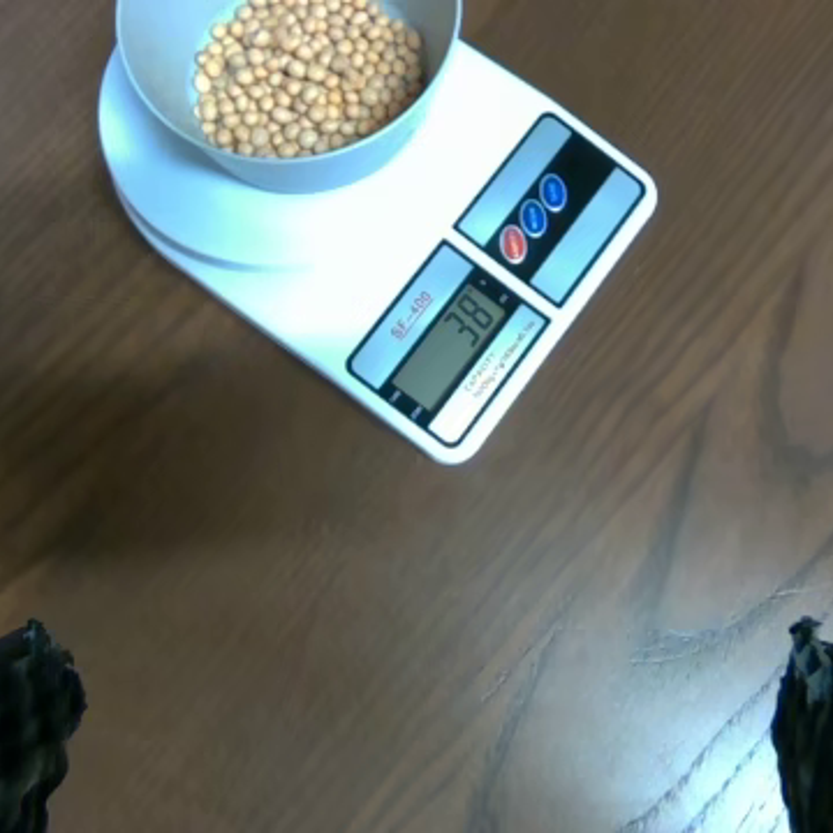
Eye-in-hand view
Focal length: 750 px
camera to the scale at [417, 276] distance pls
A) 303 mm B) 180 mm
A
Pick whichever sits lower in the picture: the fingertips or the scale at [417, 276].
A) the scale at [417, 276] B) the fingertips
B
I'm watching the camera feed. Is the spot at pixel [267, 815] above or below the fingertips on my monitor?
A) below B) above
A
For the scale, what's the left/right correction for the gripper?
left: 5 mm
